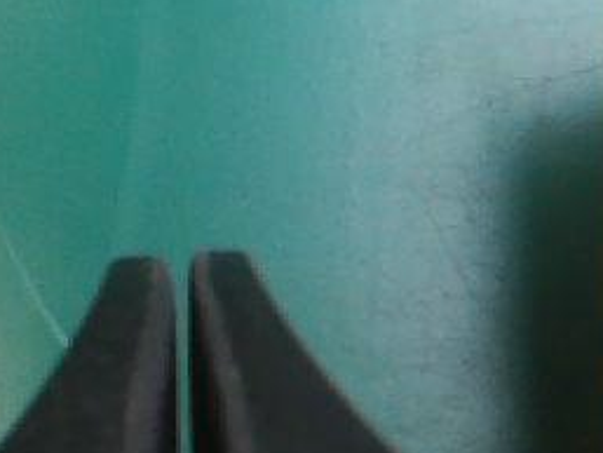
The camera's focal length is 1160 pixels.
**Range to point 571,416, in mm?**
352mm.

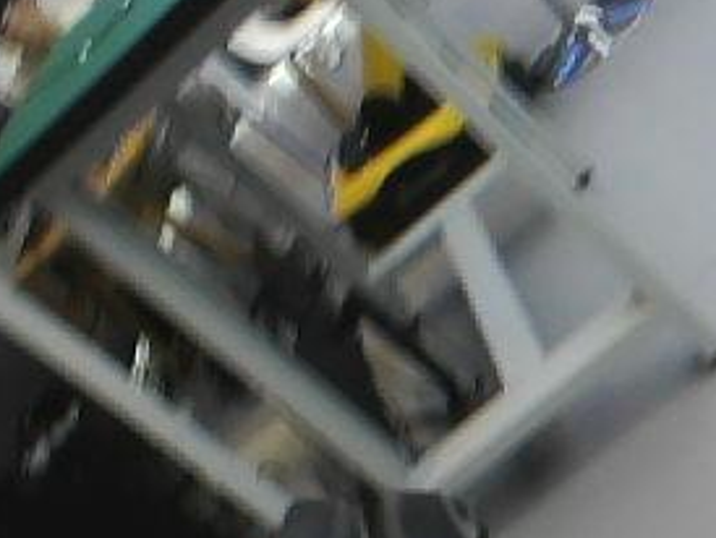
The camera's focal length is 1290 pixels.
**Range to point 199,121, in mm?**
2988mm.

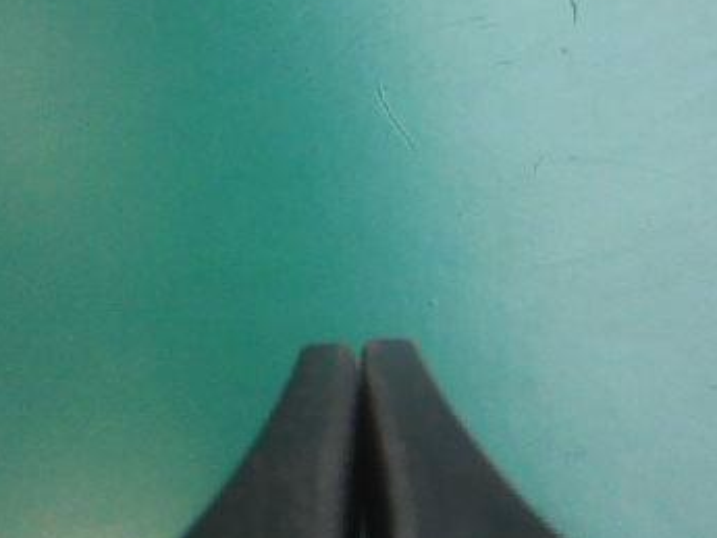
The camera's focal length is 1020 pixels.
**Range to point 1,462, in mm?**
253mm.

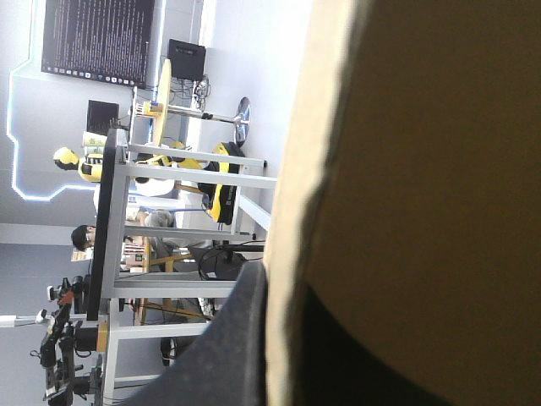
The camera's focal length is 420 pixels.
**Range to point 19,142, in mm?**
5077mm.

